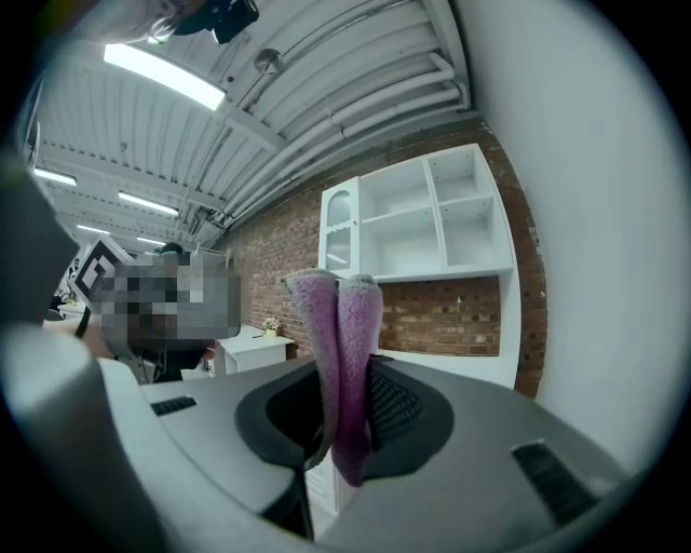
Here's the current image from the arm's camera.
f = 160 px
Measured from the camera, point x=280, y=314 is 66.7 inches away.
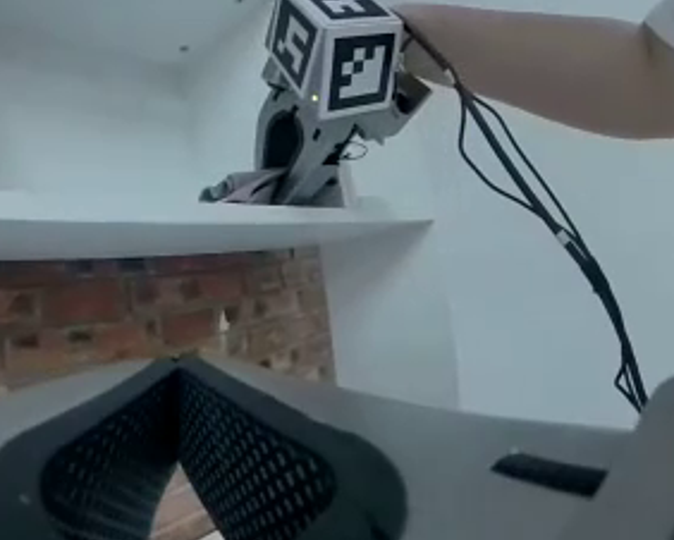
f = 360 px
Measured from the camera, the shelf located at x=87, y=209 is 6.2 inches away.
